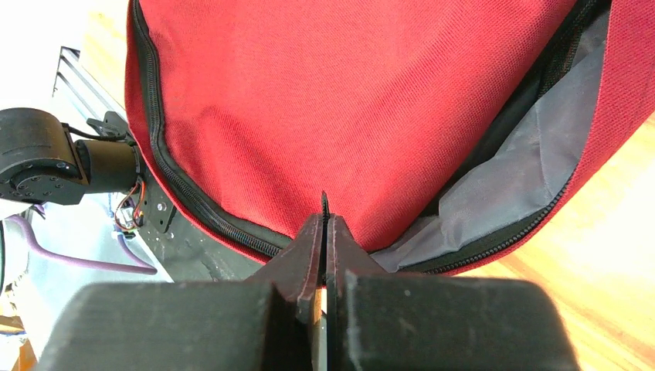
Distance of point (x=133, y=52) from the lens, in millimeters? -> 266 millimeters.
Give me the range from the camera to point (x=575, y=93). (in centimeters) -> 14.8 centimeters.
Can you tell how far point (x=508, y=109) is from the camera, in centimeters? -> 16.9 centimeters.
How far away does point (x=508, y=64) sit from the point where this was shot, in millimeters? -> 148 millimeters.
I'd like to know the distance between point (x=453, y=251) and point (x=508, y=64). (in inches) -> 3.5 inches.
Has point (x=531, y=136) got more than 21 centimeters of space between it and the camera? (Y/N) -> N.
